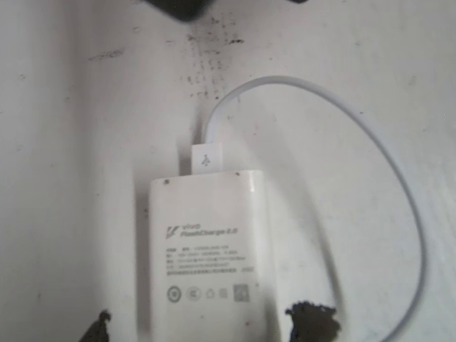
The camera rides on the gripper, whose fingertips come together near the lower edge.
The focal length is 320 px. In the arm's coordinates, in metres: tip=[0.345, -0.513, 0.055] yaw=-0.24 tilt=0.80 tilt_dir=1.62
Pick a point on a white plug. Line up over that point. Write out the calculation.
White plug: pixel (207, 263)
Where the gripper would land: (203, 326)
Gap right in the picture ≈ 0.002 m
Gap up in the picture ≈ 0.019 m
Picture right, in the arm's axes = (cos(yaw), sin(yaw)) = (cos(-0.24), sin(-0.24)) = (0.971, -0.238)
Picture up, in the arm's axes = (-sin(yaw), cos(yaw)) = (0.238, 0.971)
Move = gap right × picture right + gap up × picture up = 0.002 × (0.971, -0.238) + 0.019 × (0.238, 0.971) = (0.006, 0.018) m
Goal = tip + move = (0.345, -0.513) + (0.006, 0.018) = (0.351, -0.495) m
Length of the move = √(0.006² + 0.018²) = 0.019 m
Lined up to begin with (within 0.02 m)? 0.019 < 0.02, so yes
